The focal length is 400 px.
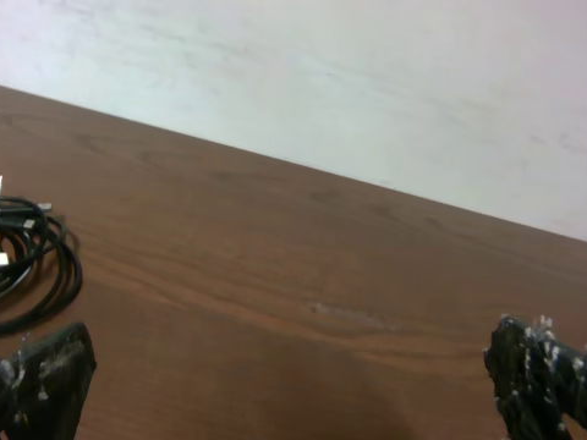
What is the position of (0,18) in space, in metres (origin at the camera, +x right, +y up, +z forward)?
(-0.438, 0.301, 0.574)

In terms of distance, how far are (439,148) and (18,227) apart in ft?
1.74

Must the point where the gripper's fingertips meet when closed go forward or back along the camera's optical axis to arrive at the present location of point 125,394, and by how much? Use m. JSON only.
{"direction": "forward", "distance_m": 0.156}

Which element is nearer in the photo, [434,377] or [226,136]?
[434,377]

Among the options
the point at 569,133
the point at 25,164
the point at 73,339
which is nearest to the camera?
the point at 73,339

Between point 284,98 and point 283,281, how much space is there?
309 millimetres

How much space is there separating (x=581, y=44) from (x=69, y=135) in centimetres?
67.7

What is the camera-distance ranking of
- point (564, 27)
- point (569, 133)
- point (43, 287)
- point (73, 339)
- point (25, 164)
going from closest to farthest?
point (73, 339)
point (43, 287)
point (25, 164)
point (564, 27)
point (569, 133)

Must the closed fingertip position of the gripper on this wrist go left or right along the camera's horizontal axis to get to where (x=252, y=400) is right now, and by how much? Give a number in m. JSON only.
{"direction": "left", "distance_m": 0.025}

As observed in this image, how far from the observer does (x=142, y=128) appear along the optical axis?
0.60 metres

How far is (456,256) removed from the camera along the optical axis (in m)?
0.50

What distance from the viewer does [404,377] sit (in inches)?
12.43

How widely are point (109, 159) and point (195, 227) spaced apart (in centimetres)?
17.7

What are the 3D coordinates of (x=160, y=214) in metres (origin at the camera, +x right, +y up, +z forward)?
(-0.144, 0.006, 0.427)

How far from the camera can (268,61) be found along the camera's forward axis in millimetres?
555

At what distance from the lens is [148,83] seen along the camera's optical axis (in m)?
0.59

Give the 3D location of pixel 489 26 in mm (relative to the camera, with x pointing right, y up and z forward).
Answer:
(248, 245, 503)

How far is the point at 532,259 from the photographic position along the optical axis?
1.752 ft

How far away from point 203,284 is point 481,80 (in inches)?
17.76

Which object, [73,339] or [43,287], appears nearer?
[73,339]

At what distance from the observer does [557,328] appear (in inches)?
16.42

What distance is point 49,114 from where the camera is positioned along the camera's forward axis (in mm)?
575

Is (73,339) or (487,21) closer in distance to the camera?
(73,339)

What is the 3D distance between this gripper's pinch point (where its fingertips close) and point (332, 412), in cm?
20.7

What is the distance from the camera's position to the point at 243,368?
288 millimetres

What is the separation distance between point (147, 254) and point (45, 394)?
306 millimetres

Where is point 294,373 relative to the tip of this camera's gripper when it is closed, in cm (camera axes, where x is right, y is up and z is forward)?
(0.3, -8.0, 20.0)
